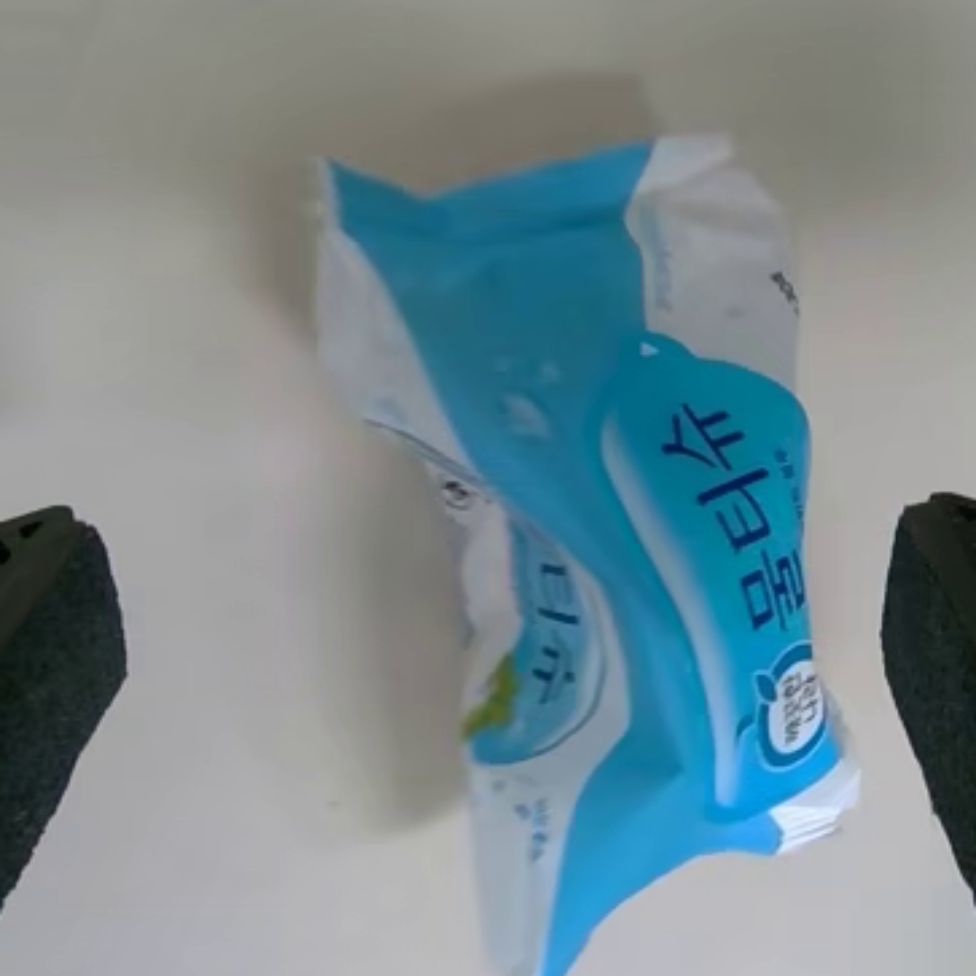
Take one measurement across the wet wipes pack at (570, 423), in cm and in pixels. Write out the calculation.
Actual size ≈ 11.5 cm
Edges: (538, 168), (630, 893)
Size in the image = √((630 - 538)² + (893 - 168)²) = 731 px
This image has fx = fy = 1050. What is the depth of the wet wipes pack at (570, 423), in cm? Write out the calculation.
Distance = focal length · actual size / size in the image = 1050 · 11.5 / 731 = 16.5 cm
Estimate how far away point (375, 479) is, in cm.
19.3
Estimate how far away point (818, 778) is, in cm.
16.4
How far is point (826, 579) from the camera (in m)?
0.247
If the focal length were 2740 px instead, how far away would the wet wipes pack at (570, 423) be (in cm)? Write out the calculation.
Distance = focal length · actual size / size in the image = 2740 · 11.5 / 731 = 43.1 cm
